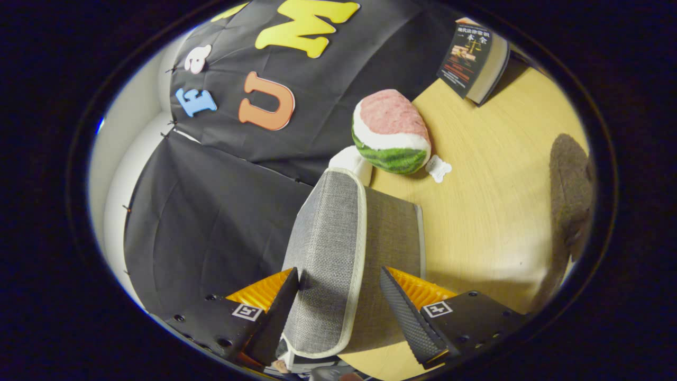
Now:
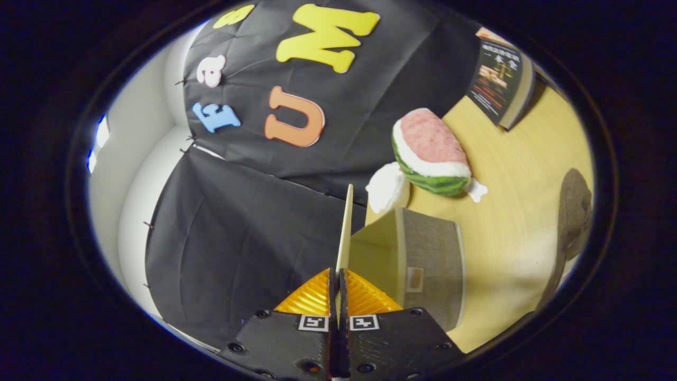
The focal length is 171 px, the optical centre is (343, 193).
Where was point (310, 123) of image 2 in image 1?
[281, 106]
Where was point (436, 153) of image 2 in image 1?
[388, 124]
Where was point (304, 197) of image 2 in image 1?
[273, 183]
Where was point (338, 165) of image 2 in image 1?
[307, 149]
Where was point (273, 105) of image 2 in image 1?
[247, 89]
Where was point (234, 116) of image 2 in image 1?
[212, 100]
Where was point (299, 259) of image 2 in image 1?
[267, 246]
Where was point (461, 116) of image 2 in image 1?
[430, 96]
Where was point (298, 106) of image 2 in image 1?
[270, 90]
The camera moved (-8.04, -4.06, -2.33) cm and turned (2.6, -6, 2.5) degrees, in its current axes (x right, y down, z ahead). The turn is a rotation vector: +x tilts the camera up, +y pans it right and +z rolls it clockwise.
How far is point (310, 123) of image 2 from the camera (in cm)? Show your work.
In image 1: (281, 106)
Lens distortion: too large to triangulate
Estimated depth ≈ 70.8 cm
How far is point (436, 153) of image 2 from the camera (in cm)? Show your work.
In image 1: (388, 124)
Lens distortion: too large to triangulate
Estimated depth ≈ 30.1 cm
